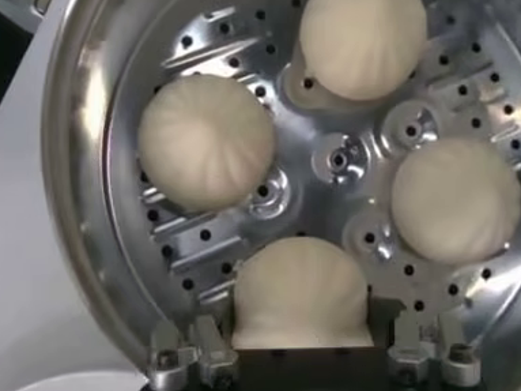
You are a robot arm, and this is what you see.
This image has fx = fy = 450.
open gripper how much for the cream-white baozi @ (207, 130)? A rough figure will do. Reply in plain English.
Approximately 68 mm.
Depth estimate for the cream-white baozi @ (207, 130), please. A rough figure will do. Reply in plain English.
Its depth is about 221 mm.
